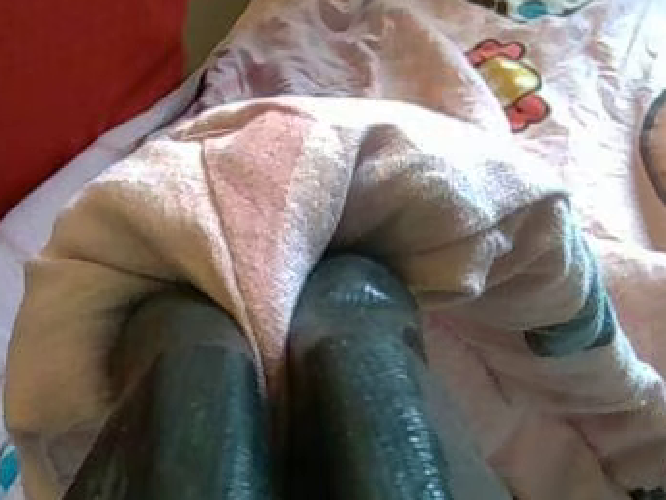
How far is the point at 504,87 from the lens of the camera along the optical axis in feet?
2.13

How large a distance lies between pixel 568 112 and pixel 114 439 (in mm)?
599

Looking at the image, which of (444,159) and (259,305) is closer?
(259,305)

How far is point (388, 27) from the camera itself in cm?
73.0

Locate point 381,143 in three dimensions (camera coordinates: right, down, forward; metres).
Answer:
(0.005, -0.013, 0.095)

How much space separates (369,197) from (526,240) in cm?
3.4

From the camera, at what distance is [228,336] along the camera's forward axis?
0.07 meters

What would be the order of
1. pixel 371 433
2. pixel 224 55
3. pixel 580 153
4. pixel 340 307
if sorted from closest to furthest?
pixel 371 433 < pixel 340 307 < pixel 580 153 < pixel 224 55

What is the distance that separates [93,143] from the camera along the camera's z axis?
1.984 feet

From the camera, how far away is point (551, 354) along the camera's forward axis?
142 mm

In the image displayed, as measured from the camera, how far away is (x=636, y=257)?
0.38 metres

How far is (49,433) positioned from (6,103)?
0.44 metres

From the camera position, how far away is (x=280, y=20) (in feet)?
2.49

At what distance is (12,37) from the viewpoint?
46.4 cm

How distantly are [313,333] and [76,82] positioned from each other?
525 mm

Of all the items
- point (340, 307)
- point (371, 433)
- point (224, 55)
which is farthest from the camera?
point (224, 55)

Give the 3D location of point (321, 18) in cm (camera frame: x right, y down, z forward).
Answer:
(-1.4, -22.2, 75.8)

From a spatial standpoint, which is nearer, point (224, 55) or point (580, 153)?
point (580, 153)

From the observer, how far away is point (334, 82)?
674mm

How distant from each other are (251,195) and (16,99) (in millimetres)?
465

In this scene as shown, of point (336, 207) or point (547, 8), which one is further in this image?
point (547, 8)

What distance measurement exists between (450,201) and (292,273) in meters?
0.03

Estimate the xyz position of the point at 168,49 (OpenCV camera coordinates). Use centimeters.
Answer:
(-14.5, -17.4, 66.9)
